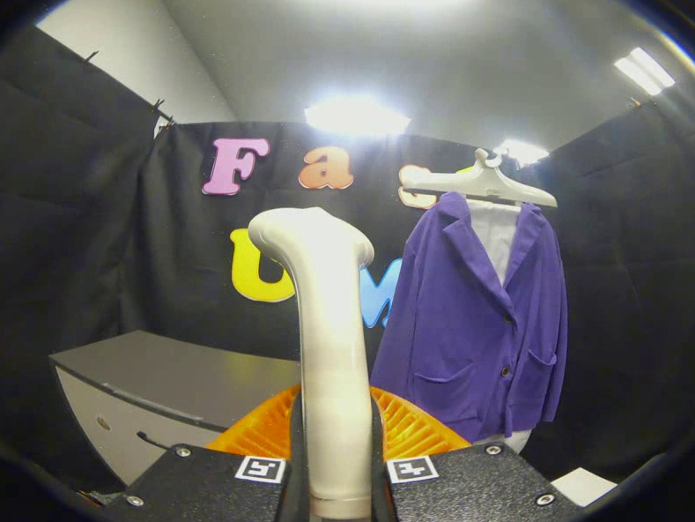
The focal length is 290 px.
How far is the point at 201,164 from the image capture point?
40.60 inches

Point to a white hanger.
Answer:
[484, 184]

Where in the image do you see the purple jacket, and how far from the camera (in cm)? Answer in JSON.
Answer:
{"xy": [479, 330], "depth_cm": 48.8}

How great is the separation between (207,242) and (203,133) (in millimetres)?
581

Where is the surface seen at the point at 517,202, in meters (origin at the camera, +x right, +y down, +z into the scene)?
(0.385, -0.151, 0.561)

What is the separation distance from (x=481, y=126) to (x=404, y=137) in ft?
6.726

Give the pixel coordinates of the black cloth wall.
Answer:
[646,286]

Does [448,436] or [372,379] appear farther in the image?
[372,379]

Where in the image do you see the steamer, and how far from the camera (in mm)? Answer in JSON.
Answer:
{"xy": [328, 347], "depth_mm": 119}

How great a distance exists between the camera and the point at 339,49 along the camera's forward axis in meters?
1.668

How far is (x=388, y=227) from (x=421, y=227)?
602 millimetres

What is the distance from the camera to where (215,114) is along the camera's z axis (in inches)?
79.33

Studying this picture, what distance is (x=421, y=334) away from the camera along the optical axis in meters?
0.491

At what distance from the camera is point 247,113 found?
2.602 m

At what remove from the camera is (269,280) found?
3.365ft

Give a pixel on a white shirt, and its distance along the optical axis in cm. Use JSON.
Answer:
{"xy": [497, 237], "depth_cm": 53.4}

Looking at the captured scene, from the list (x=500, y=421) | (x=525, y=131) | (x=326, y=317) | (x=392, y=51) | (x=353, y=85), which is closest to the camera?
(x=326, y=317)

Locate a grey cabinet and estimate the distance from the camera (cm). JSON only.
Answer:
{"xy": [162, 383], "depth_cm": 35.2}

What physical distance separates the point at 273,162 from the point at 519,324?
110.1 cm

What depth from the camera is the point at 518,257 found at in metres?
0.500

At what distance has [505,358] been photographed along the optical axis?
459 mm

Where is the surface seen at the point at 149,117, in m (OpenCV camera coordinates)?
(-0.892, -0.752, 0.922)

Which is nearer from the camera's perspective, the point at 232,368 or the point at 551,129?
the point at 232,368
